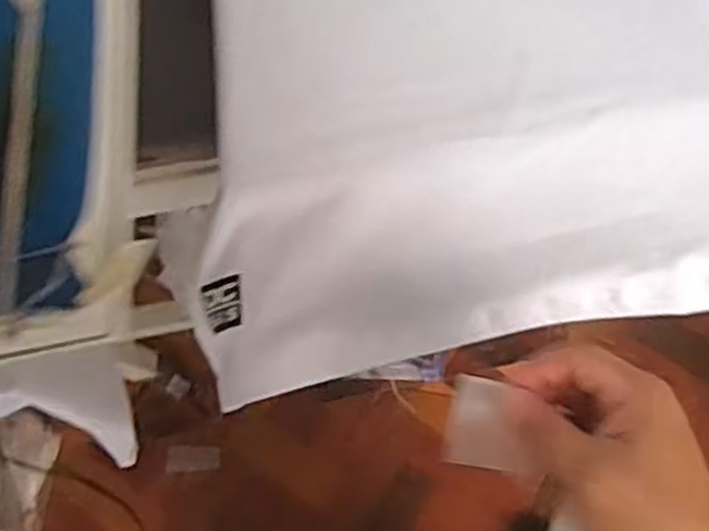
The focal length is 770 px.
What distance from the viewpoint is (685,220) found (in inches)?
20.12

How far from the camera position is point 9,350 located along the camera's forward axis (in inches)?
18.13

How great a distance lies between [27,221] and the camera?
47.2cm

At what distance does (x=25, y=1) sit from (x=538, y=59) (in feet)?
1.145

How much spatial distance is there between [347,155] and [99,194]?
17.5 cm

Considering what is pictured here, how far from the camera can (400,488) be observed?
1394mm

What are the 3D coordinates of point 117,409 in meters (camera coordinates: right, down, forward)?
(-0.172, 0.103, 0.641)

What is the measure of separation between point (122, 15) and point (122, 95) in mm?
62

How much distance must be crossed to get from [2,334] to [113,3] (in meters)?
0.228

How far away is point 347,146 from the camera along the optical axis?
580 mm

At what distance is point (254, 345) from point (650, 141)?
319 mm

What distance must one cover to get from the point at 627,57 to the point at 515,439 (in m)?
0.310

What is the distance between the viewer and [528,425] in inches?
15.19

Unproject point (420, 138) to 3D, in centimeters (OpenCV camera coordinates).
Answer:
(5.2, -9.7, 57.3)

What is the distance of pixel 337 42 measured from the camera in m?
0.601

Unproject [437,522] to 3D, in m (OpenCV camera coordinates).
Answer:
(0.152, 0.426, 1.364)

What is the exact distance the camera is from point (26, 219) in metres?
0.472

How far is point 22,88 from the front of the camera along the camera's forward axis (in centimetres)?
49.7
